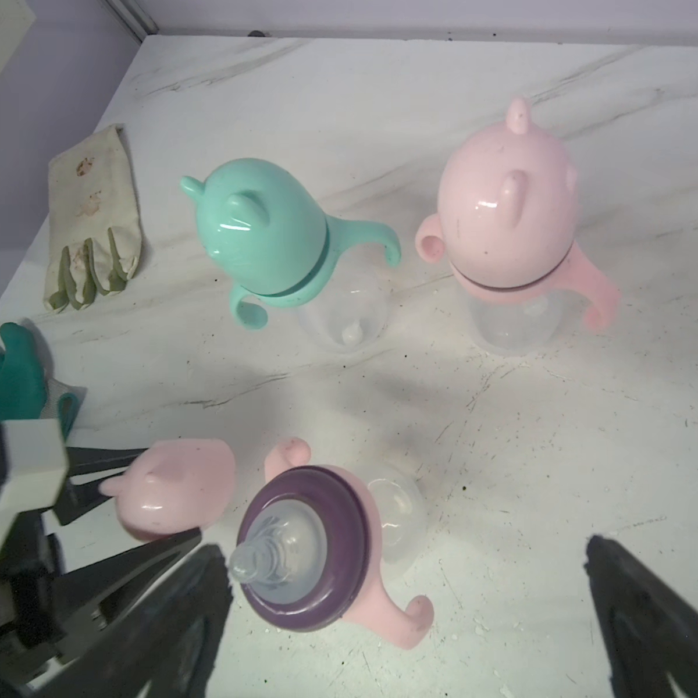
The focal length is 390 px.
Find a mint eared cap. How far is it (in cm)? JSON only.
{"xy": [263, 234], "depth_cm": 20.6}
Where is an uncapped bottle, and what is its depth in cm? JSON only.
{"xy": [312, 545], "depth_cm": 17.4}
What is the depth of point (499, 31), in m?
0.443
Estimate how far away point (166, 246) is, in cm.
46.4
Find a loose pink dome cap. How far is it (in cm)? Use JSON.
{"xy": [178, 484], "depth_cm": 25.4}
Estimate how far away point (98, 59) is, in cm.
58.9
